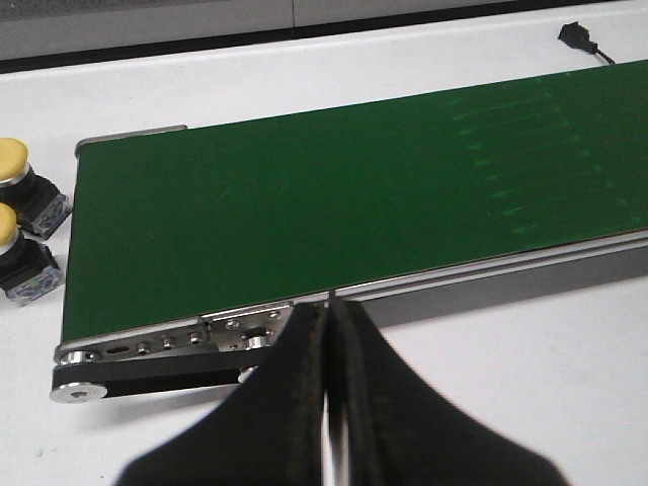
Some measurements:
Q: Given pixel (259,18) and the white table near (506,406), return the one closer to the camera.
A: I'd say the white table near (506,406).
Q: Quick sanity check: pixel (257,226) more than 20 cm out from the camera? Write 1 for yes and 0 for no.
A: 1
